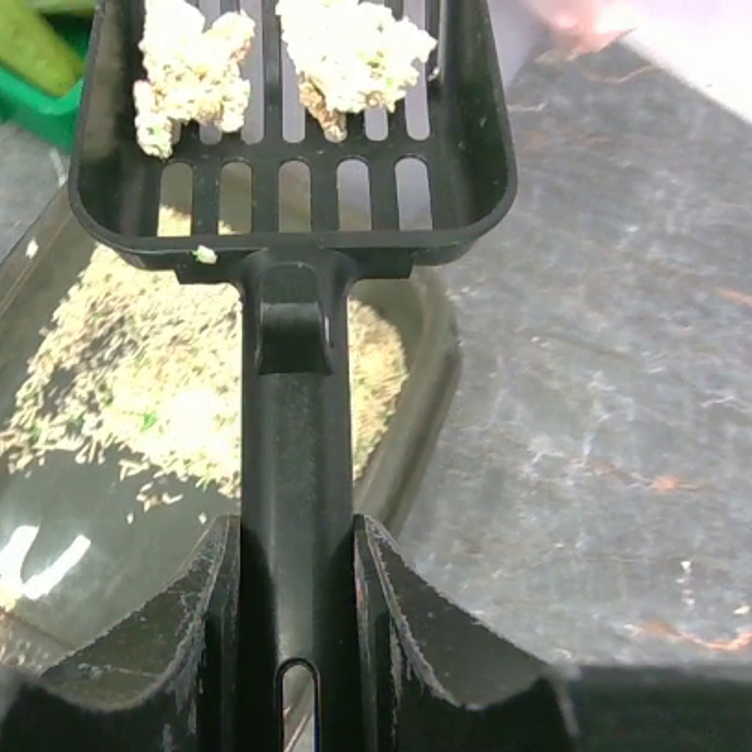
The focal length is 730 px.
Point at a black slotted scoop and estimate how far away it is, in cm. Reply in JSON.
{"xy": [294, 278], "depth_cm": 15.0}
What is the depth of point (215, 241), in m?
0.155
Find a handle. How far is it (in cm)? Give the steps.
Position in the image: (298, 599)
Endpoints: (242, 546), (351, 546)
Apparent size = 351 - 242 = 109 px
Physical size: about 2.0 cm
Distance = focal length * physical size / apparent size = 730 * 2.0 / 109 = 13.4 cm
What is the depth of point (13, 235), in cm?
47.9
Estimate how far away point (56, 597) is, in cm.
42.1
